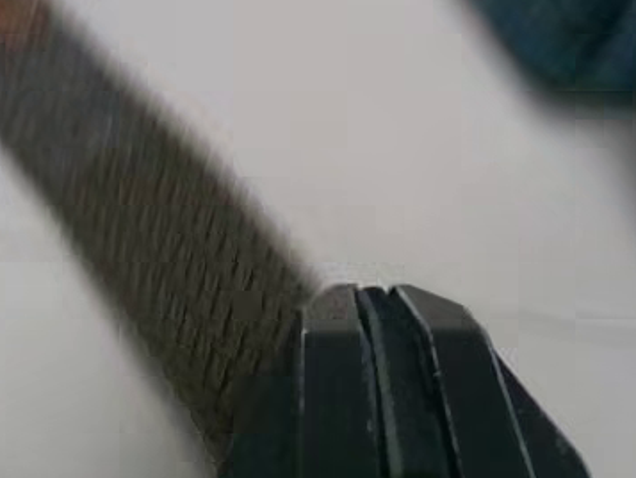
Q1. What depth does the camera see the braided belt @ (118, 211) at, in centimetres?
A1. 12.4 cm.

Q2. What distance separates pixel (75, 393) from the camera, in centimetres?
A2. 10.3 cm.

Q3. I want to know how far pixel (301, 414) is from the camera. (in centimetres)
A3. 6.1 cm.

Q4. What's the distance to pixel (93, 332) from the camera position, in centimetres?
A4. 10.6 cm.

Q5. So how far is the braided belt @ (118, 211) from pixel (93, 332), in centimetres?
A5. 2.5 cm.

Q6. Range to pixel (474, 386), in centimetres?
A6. 6.5 cm.

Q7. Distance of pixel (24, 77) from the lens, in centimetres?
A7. 14.1 cm.

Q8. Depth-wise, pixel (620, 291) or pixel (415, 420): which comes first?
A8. Pixel (415, 420).

